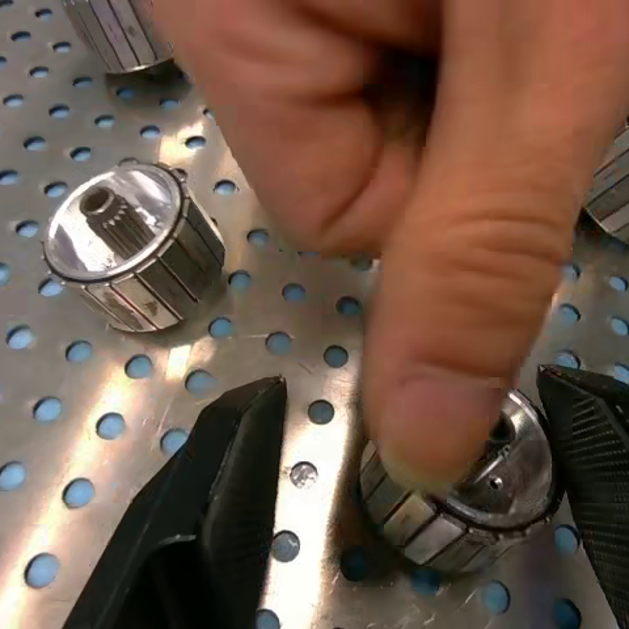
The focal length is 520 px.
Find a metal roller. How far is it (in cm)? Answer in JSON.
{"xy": [131, 241], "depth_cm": 11.7}
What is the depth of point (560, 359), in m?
0.137
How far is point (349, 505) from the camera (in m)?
0.109
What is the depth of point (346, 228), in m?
0.082
